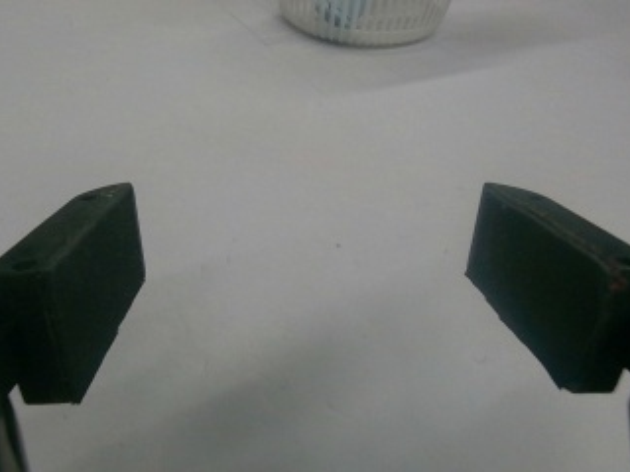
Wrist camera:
* **the point at <528, 166>/the point at <251, 311> closer to camera:** the point at <251, 311>
* **nearest pick (the point at <99, 22>, the point at <30, 303>):** the point at <30, 303>
* **the point at <396, 91> distance from viewpoint:** 261 millimeters
* **true distance the point at <396, 91> to the point at <377, 24>:** 56 millimeters
